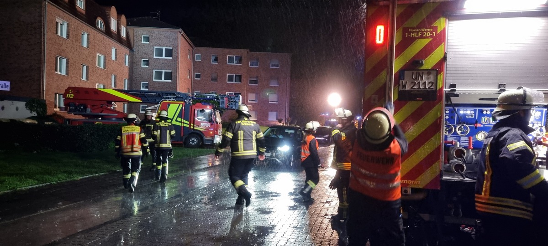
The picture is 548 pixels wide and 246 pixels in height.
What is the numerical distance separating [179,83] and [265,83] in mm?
14833

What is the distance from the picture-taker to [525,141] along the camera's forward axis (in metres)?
3.14

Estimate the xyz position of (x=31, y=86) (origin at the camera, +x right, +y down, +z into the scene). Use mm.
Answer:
(-14875, -2253, 24250)

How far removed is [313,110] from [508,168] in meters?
60.3

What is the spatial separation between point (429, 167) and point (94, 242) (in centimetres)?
416

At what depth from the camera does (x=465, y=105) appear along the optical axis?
4.74 m

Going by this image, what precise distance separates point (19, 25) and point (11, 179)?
62.7 feet

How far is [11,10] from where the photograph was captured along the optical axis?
2441 cm

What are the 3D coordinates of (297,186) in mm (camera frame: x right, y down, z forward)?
(599, 1580, 9883)

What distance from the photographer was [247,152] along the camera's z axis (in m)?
7.17

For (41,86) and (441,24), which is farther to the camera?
(41,86)

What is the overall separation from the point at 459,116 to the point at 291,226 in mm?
2789

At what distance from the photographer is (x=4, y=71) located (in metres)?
24.5

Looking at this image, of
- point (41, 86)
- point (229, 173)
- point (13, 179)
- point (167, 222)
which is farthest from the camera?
point (41, 86)

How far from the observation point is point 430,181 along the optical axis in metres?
4.18

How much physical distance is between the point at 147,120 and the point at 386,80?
8.75 metres

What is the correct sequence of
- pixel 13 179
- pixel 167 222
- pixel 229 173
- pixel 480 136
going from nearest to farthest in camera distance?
pixel 480 136 → pixel 167 222 → pixel 229 173 → pixel 13 179

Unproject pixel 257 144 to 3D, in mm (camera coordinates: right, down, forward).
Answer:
(-318, 426, 7766)

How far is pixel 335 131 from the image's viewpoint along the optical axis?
596 cm

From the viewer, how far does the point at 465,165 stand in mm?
4309

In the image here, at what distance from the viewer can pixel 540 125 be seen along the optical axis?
15.3 ft

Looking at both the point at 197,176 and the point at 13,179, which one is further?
the point at 197,176

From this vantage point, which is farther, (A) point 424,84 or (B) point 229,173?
(B) point 229,173
